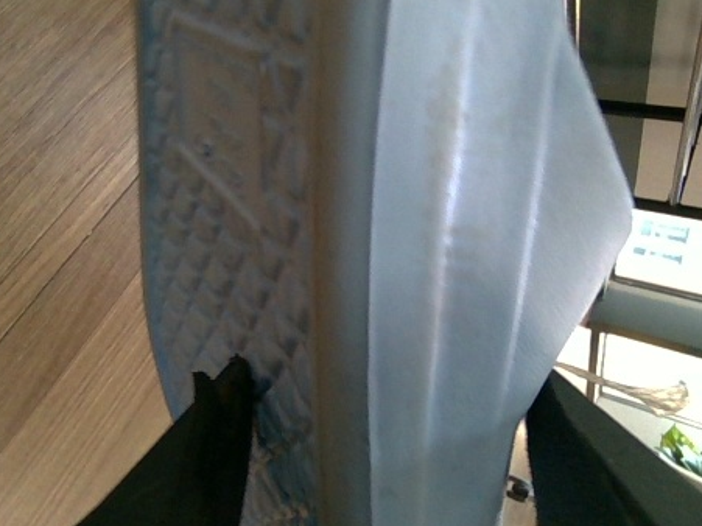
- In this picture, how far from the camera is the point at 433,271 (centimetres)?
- 7 centimetres
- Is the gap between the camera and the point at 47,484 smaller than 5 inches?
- Nope
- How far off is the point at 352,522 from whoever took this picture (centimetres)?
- 8 centimetres
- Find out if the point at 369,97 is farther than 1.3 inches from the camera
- Yep
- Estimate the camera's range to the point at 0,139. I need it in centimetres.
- 22 centimetres
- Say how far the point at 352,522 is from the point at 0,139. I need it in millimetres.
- 205 millimetres
